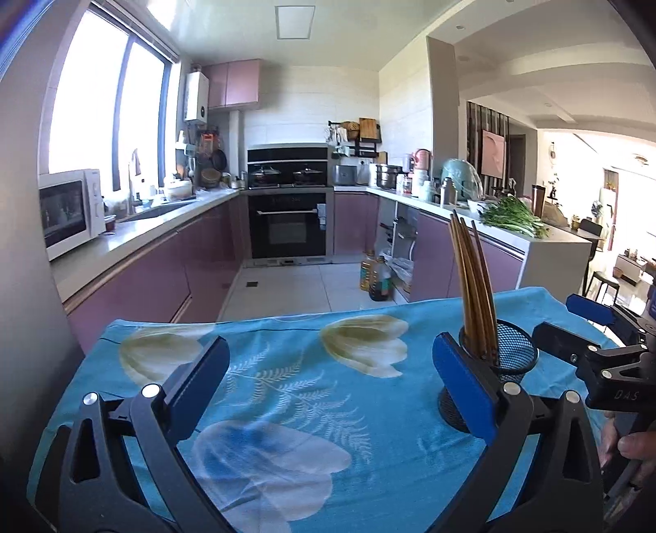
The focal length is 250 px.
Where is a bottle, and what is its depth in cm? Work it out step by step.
Location: (381, 272)
Edge pixels: (378, 300), (383, 257)
Apparent span = sqrt((383 - 378)^2 + (300 - 257)^2) = 43 px
Real span: about 34.2 cm
Depth = focal length * real span / apparent span = 250 * 34.2 / 43 = 198.8 cm
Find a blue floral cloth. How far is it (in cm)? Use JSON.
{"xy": [322, 430], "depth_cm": 21.4}
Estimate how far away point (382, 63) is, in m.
2.15
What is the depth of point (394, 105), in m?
2.20
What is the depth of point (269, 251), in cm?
248.1
